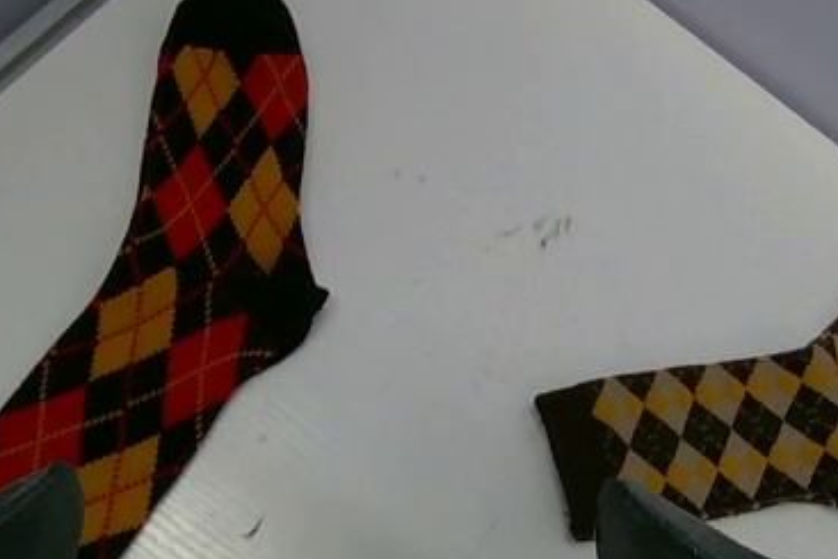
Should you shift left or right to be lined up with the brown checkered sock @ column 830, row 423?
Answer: Right.
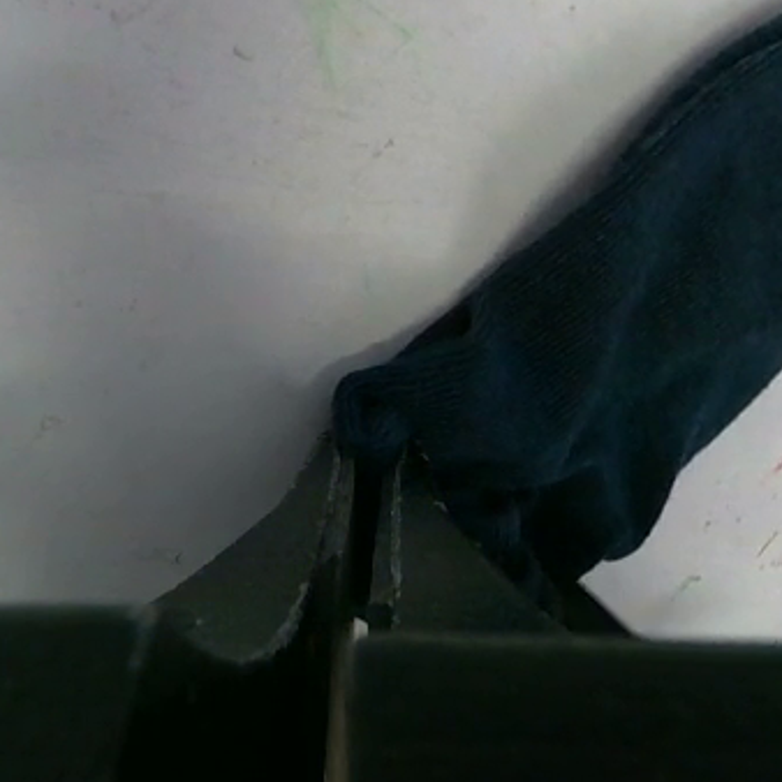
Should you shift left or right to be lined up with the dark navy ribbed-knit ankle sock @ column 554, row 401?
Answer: Right.
